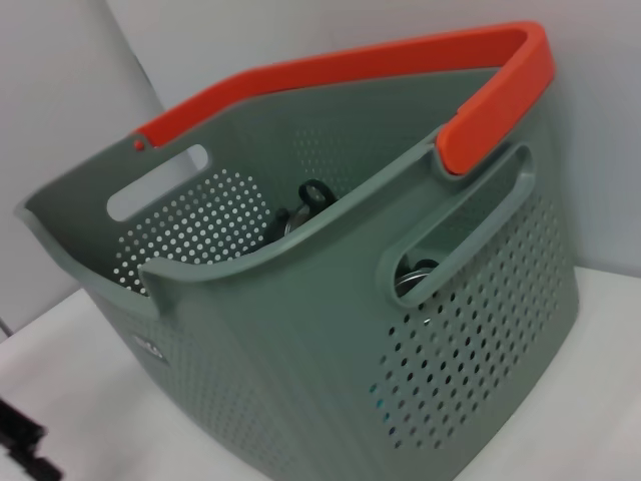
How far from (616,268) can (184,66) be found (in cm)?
53.5

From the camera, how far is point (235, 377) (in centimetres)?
29.8

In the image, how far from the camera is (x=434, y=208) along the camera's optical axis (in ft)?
0.89

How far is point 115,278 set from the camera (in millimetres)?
536

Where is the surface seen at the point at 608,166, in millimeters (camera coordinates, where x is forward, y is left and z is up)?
(400, -184, 50)

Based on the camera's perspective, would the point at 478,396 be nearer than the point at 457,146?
No

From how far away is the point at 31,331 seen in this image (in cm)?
75.4

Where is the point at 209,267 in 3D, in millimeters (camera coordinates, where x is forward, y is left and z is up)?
(238, 46, -9)

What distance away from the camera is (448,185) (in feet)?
0.90

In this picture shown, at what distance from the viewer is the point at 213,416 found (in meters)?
0.38

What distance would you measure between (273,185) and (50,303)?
38.8 cm

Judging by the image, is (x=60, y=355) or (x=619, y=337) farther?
(x=60, y=355)

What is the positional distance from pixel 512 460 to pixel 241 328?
187mm

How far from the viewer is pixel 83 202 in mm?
512

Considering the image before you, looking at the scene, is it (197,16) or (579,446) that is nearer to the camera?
(579,446)

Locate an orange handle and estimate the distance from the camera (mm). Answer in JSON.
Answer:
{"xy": [331, 70], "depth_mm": 500}

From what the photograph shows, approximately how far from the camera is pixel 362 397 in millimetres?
279

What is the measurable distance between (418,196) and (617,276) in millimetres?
243
